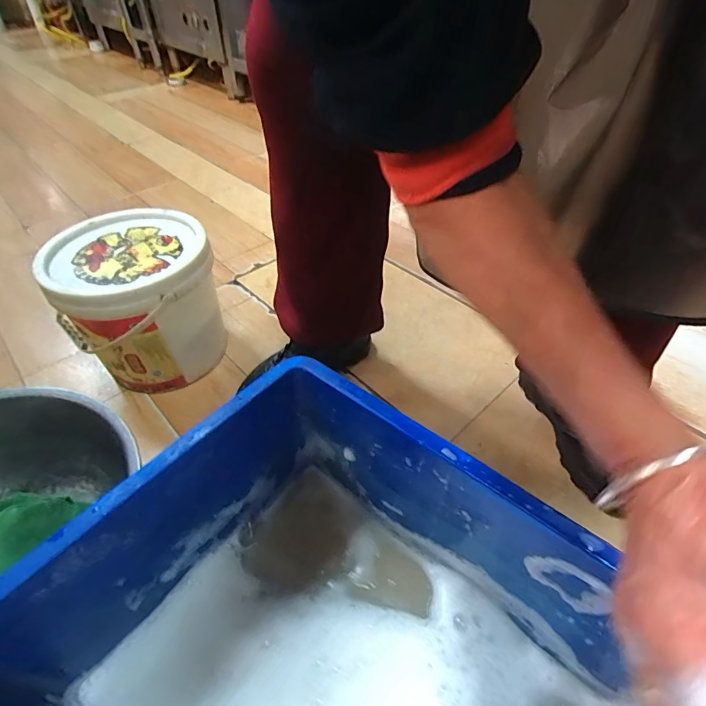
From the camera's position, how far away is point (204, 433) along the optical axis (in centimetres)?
38.1

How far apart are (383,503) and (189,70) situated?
2.660 m

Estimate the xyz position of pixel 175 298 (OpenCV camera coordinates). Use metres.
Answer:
(-0.253, -0.078, 0.591)

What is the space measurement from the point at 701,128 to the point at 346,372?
54.7 centimetres

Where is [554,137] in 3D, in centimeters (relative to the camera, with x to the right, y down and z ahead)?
(18.9, -20.2, 38.9)

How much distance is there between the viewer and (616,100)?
0.366 metres

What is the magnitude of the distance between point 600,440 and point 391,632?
33.9 centimetres

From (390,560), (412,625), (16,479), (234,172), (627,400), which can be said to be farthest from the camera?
(234,172)

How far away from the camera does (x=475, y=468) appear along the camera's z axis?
0.356 metres

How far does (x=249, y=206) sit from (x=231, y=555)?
101.4 cm

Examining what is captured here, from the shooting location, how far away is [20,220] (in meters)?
1.143

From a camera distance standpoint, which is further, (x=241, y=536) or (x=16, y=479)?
(x=16, y=479)

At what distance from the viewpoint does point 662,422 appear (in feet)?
0.635

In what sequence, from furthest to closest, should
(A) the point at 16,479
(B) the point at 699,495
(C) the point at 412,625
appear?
(A) the point at 16,479
(C) the point at 412,625
(B) the point at 699,495

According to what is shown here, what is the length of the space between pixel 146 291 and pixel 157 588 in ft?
1.186

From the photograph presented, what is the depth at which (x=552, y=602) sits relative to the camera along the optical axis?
368 mm

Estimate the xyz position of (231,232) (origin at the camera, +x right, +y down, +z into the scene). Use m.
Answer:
(-0.309, -0.307, 1.058)

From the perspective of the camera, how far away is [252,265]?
1.010 m

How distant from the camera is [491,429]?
661 mm

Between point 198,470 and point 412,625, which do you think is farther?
point 412,625

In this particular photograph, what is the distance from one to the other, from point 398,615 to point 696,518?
0.358m

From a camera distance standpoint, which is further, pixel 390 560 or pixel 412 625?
pixel 390 560

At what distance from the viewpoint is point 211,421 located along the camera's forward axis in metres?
0.387
